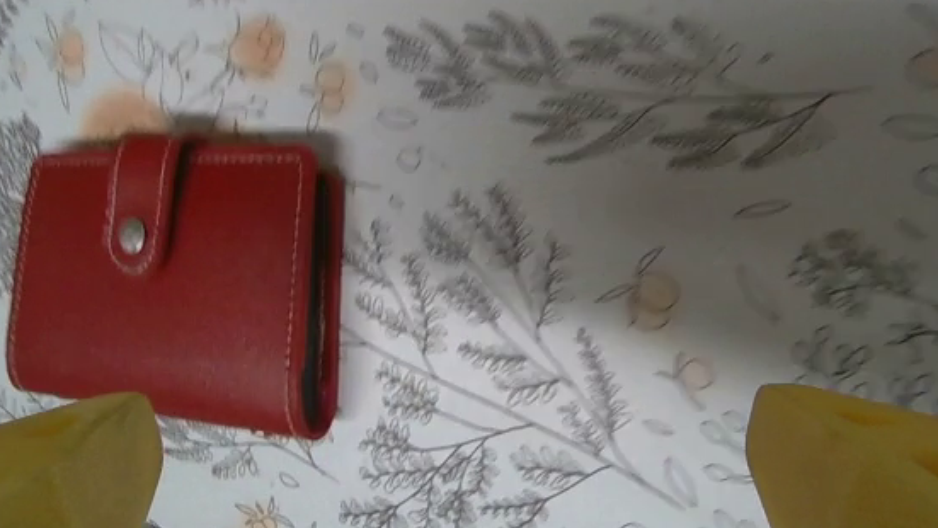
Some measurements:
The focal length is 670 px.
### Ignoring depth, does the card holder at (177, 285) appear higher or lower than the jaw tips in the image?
Higher.

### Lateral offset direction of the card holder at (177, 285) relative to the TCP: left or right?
left

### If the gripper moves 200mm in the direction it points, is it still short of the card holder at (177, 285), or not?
Nope.

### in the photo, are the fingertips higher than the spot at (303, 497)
Yep.

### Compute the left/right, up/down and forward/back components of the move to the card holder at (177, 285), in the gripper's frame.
73mm left, 34mm down, 81mm forward.

